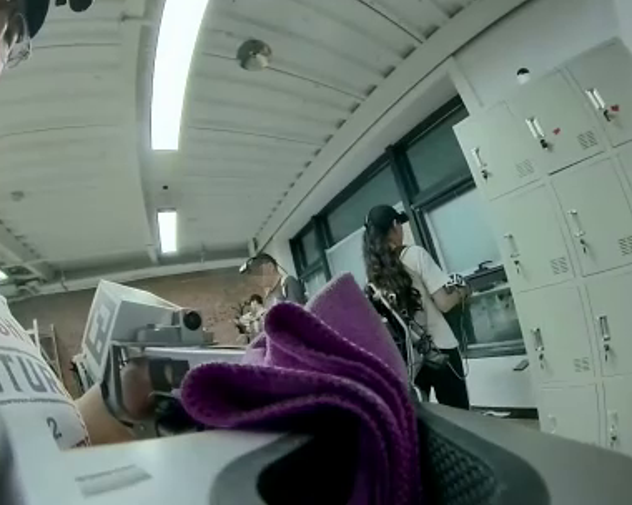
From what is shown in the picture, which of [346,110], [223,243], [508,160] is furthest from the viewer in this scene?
[223,243]

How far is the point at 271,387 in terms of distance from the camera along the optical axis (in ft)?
0.264

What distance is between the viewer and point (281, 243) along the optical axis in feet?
14.568

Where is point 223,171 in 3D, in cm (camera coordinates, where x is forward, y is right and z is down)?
(290.3, -106.3, -90.9)

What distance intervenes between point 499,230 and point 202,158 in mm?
2763

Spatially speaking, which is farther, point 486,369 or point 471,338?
point 471,338

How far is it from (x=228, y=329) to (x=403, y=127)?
399.5cm

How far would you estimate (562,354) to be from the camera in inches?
26.74

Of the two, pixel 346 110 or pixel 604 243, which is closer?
pixel 604 243

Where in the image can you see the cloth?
(386, 451)

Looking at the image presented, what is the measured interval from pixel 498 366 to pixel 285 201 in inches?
131.39

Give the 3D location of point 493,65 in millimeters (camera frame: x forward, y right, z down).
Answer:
(1280, 1126, -1381)

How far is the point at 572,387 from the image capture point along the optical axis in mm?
620

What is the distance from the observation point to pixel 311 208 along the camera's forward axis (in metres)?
3.614

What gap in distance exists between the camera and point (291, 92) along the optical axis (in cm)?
207.3

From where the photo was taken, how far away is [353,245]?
3.168 meters

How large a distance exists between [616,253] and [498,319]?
4.230 ft

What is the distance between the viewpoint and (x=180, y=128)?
5.725 ft
